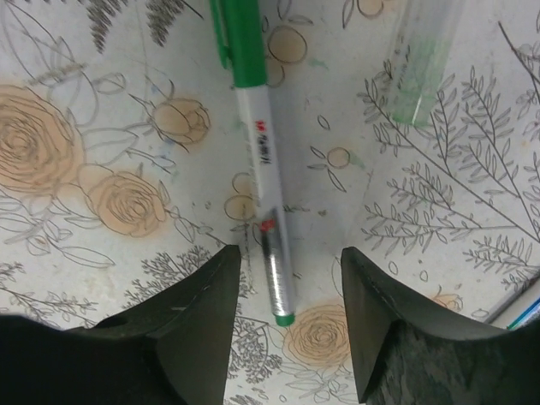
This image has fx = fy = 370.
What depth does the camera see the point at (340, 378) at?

19 cm.

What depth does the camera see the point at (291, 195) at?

14 cm.

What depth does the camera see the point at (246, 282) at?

16 cm.

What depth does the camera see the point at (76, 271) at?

16 cm.

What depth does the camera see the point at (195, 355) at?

8 cm.

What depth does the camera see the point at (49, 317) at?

16 cm.

